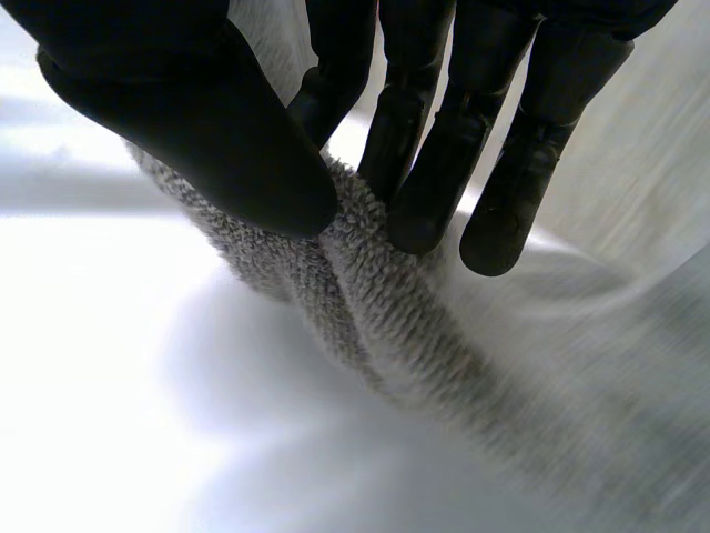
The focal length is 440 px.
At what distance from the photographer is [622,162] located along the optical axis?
0.563 meters

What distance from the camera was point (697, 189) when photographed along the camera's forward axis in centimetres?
51.1

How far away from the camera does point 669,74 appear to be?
1.697 feet

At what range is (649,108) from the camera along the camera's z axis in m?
0.535

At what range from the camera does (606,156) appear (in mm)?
578

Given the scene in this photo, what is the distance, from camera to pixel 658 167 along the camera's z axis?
53.6 centimetres

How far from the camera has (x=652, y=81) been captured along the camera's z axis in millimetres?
530

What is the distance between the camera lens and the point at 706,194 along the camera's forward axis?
1.659 feet
